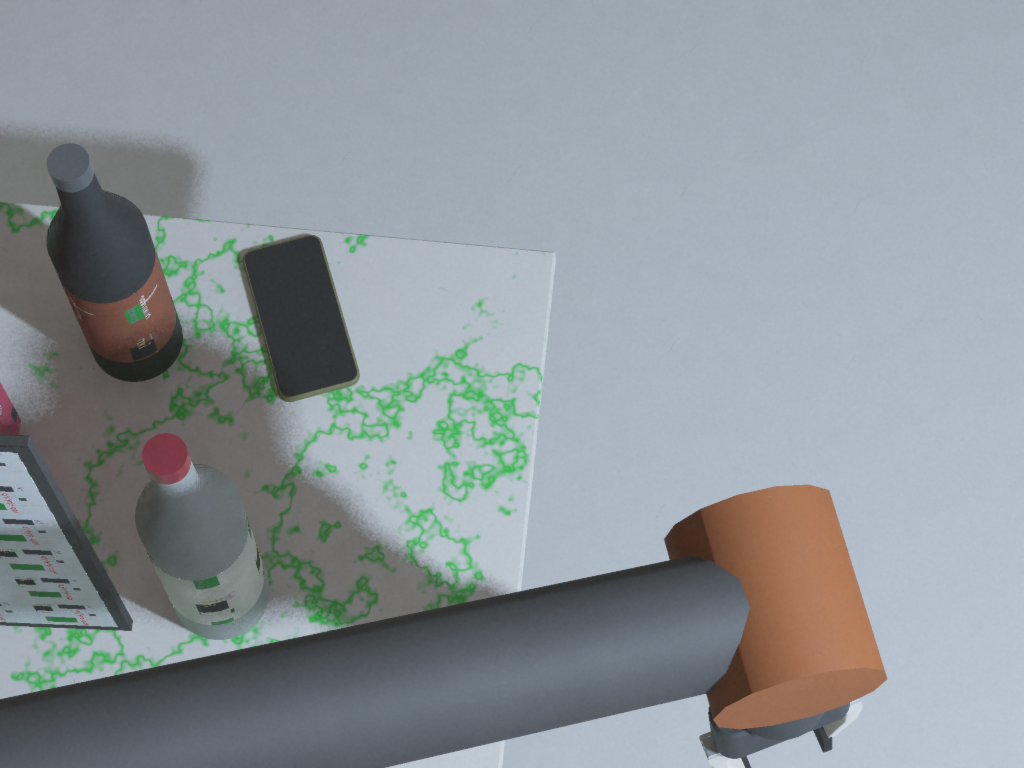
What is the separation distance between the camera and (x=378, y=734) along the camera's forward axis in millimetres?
1114

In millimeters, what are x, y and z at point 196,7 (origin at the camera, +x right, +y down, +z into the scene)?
(-389, -465, 2674)

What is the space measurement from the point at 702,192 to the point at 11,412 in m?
1.079

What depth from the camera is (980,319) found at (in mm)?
2506

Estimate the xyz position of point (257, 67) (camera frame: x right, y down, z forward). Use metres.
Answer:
(-0.310, -0.386, 2.640)

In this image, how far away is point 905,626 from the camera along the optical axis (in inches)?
92.94

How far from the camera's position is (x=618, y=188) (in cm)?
257.4

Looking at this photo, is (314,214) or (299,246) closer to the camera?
(299,246)

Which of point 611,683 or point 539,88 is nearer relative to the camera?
point 611,683

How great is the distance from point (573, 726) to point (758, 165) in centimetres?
72.0

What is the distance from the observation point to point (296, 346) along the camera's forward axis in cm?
177.8

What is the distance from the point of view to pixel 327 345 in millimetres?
1779

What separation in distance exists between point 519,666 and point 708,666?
110 millimetres

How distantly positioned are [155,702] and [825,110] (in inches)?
67.02

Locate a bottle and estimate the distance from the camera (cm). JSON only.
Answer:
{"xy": [110, 272], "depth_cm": 160.0}

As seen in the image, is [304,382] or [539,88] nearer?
[304,382]

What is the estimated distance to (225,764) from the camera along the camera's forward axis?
108.7 centimetres

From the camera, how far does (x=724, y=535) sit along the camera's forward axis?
3.931 feet
